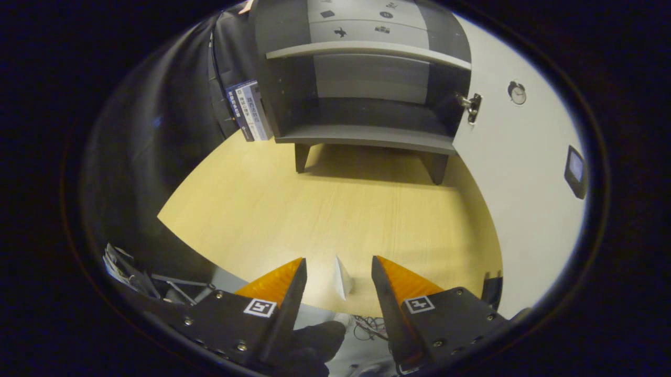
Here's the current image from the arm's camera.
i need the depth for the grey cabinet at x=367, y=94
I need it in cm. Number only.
44.0
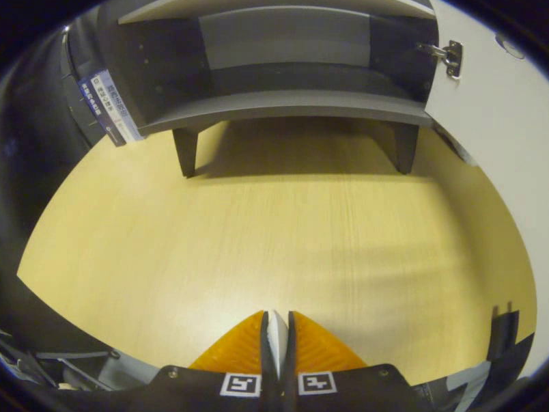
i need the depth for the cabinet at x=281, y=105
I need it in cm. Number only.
20.0
